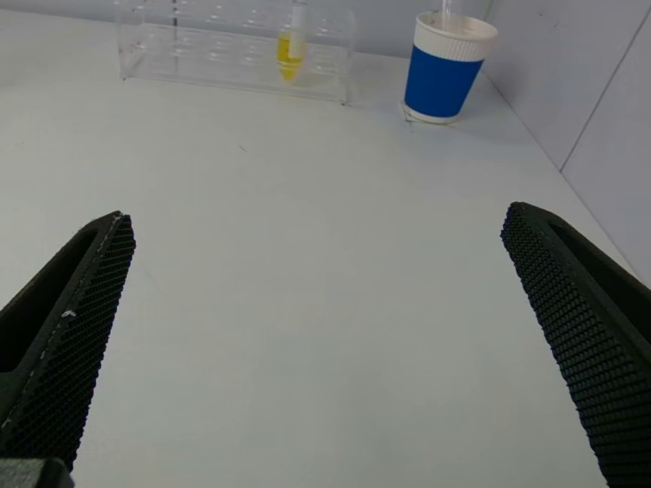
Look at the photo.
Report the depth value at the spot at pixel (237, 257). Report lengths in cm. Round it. 31 cm.
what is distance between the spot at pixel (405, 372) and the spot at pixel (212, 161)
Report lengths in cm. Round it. 23 cm.
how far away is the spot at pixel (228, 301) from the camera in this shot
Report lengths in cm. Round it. 28 cm.
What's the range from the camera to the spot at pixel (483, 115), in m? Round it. 0.55 m.
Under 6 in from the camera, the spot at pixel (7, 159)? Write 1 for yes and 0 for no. 0
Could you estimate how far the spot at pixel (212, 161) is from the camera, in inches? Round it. 15 in.
